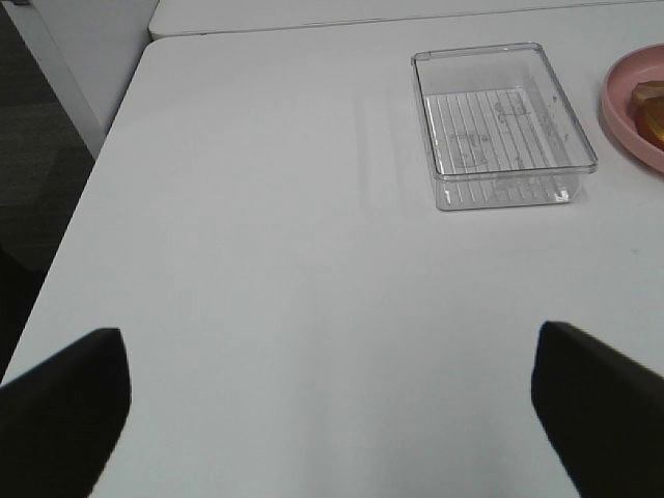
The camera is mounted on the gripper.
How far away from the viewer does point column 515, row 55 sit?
543 mm

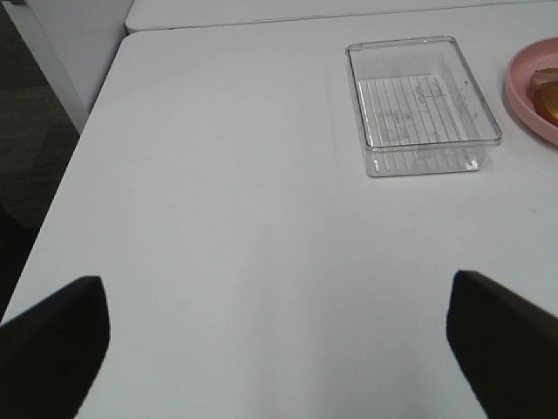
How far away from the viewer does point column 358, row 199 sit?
448 mm

